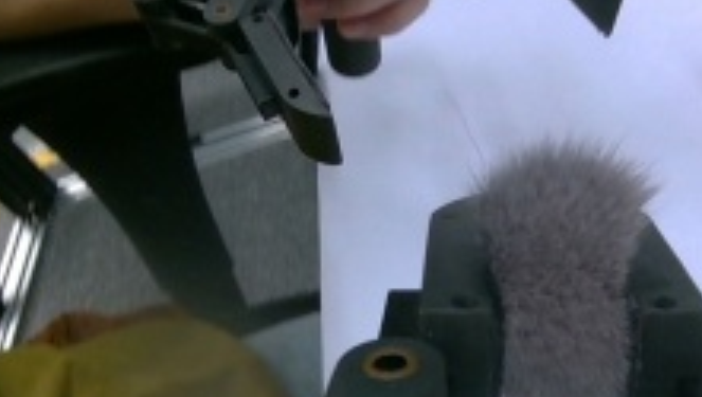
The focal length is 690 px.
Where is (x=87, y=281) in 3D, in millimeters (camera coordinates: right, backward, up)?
(-514, -1479, -165)

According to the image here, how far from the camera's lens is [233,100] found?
172.3 centimetres

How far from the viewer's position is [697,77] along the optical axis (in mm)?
320

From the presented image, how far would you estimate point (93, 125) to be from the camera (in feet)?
1.510

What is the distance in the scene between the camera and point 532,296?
3.17 inches

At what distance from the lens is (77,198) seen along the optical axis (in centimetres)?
167.7

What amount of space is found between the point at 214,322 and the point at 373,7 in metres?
0.363

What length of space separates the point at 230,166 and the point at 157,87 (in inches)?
44.76

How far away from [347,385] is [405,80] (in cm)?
33.9

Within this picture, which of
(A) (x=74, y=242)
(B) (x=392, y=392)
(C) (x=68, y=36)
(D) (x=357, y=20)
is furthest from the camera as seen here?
(A) (x=74, y=242)

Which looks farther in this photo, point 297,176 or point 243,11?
point 297,176

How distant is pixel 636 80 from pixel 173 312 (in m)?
0.365

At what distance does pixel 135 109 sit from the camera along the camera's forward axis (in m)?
0.460

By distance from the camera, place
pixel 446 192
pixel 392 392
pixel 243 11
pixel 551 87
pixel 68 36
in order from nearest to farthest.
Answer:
pixel 392 392 < pixel 243 11 < pixel 446 192 < pixel 551 87 < pixel 68 36

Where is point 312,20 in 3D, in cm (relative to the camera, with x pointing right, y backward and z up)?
(-1.3, -26.6, 6.7)

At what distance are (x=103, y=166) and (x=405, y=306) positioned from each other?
43.7cm

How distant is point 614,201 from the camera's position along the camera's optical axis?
0.081m

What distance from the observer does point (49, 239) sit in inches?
63.63

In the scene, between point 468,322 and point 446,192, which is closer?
point 468,322

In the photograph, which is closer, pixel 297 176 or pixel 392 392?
pixel 392 392

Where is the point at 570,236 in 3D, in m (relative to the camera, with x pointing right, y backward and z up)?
(0.027, -0.081, -0.005)

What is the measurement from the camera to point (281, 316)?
0.530 m

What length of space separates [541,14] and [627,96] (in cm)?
9.2
